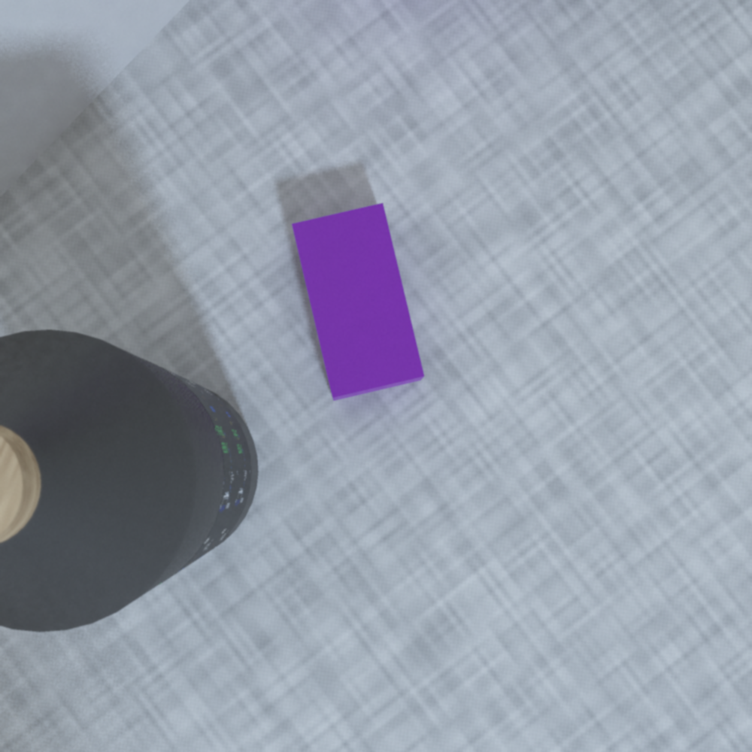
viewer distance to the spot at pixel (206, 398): 18.3 inches
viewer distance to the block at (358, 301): 22.0 inches
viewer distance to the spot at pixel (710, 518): 23.1 inches
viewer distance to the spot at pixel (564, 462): 23.1 inches
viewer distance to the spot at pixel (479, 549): 22.9 inches
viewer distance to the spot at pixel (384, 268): 22.1 inches
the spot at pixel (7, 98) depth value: 20.3 inches
